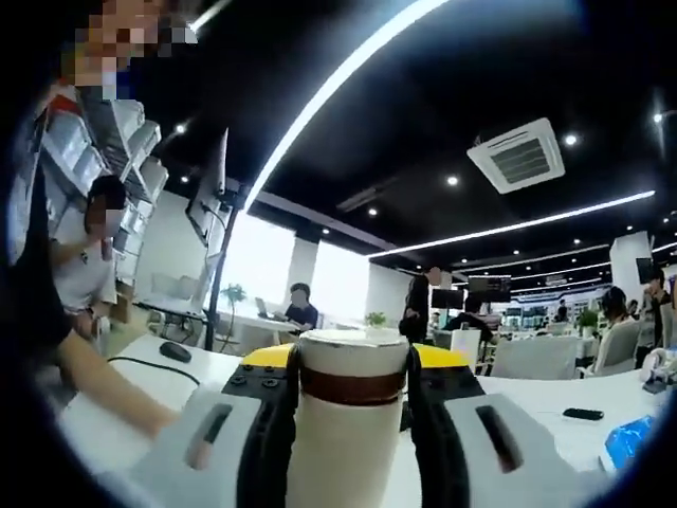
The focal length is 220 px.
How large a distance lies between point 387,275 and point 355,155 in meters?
3.921

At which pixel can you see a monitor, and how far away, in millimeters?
(216, 185), 783 millimeters

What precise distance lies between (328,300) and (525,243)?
4.665 m

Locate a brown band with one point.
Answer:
(352, 386)

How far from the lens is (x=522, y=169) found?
183.4cm

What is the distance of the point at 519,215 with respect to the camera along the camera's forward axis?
3.010 metres

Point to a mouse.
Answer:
[176,351]

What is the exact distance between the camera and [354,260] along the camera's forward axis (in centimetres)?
569.5

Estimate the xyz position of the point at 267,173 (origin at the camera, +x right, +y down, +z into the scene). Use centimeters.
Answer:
(-111.2, -99.5, 273.1)

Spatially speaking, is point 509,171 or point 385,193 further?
point 385,193

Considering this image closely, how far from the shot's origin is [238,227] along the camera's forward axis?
4.133 metres

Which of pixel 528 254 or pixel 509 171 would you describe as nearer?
pixel 509 171

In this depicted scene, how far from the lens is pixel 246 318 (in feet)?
6.092

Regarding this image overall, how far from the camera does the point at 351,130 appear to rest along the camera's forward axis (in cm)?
235.2

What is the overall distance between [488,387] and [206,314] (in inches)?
41.85

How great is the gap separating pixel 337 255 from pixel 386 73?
432.4 cm

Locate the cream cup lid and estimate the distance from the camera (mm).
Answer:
(355, 347), 89 mm

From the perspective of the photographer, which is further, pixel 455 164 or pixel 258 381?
pixel 455 164

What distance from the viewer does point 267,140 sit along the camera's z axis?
2.550 metres

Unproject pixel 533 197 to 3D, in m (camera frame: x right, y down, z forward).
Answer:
(2.792, -0.764, 2.503)

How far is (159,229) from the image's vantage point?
2.858m
